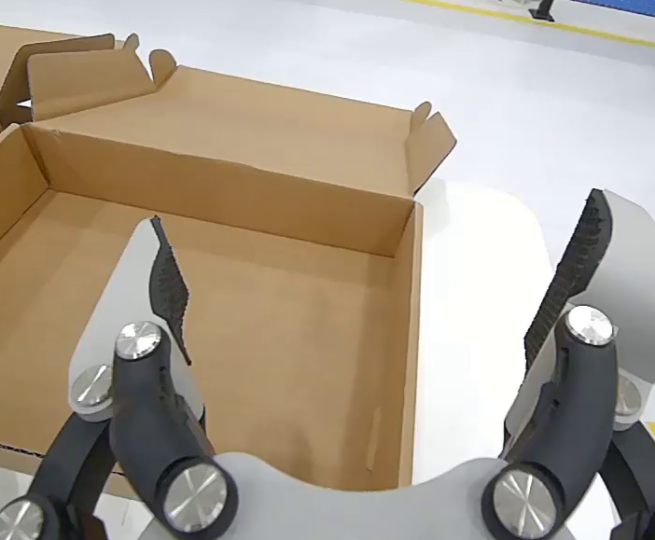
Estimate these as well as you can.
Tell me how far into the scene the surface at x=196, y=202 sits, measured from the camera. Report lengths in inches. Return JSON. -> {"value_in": 15.1}
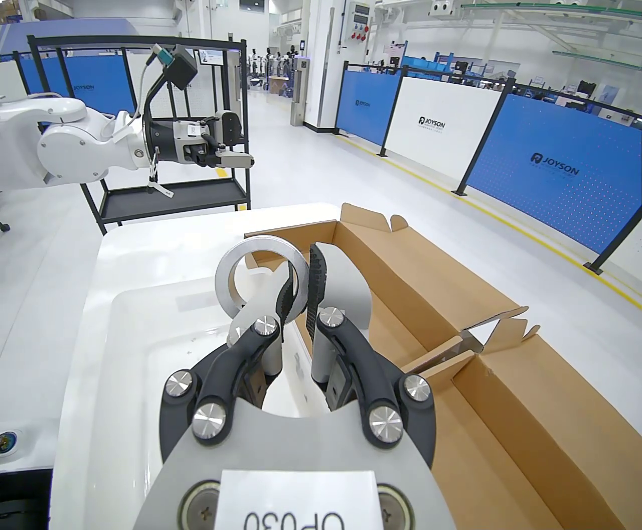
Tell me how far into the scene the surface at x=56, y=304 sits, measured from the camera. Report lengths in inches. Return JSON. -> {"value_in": 42.8}
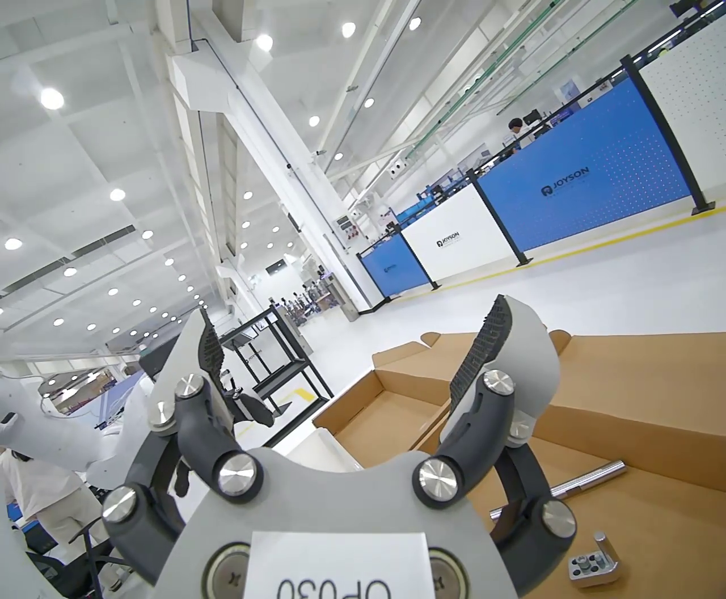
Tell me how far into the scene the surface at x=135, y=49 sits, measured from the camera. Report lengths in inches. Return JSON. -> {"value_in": 97.2}
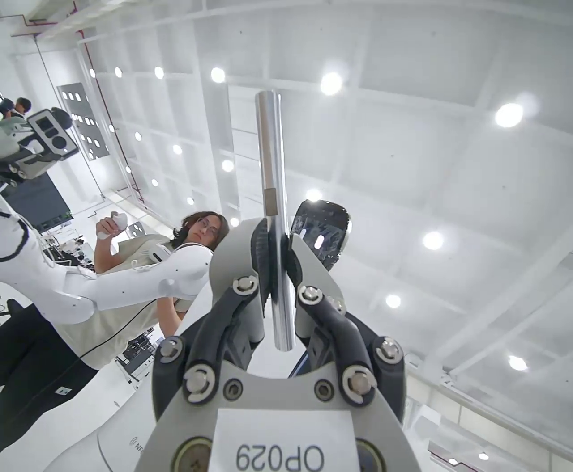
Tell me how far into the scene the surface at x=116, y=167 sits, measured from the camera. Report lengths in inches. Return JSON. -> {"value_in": 260.2}
